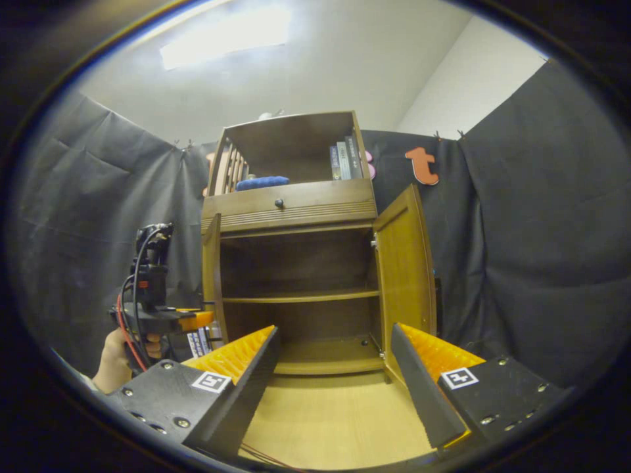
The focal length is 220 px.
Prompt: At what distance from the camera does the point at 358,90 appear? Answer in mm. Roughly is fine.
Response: About 1815mm

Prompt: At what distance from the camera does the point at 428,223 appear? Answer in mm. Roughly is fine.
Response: About 987mm

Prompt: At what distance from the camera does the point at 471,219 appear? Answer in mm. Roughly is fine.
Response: About 961mm

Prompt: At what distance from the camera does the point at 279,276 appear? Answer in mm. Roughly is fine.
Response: About 944mm

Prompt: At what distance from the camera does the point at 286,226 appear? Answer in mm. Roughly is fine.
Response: About 612mm

